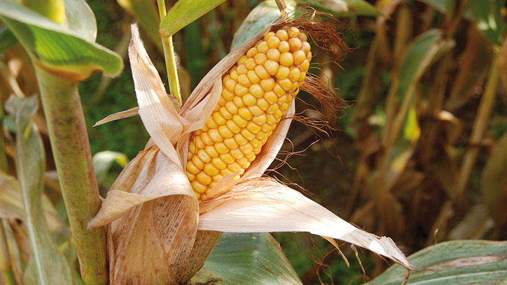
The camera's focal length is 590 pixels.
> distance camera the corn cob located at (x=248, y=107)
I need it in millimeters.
440 mm.
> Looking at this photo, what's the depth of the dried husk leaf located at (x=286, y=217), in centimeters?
43.6 cm.
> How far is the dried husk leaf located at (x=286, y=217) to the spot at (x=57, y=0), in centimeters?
21.7 cm.
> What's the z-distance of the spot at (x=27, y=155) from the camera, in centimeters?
57.5 cm.
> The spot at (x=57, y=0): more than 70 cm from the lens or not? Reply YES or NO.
NO.
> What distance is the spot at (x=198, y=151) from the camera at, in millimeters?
463 mm.
